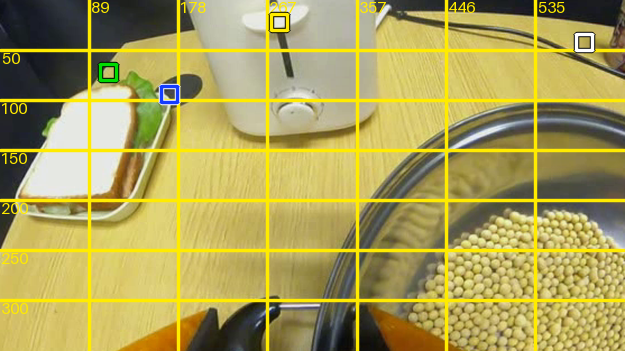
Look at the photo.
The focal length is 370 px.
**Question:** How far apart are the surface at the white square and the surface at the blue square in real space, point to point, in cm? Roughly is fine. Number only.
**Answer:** 50

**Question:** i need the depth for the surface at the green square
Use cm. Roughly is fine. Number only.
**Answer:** 39

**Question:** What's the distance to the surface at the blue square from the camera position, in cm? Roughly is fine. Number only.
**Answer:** 33

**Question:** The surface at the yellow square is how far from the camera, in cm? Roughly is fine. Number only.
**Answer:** 17

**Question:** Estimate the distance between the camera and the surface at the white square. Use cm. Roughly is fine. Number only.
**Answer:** 33

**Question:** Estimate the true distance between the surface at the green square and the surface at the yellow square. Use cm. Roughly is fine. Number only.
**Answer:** 33

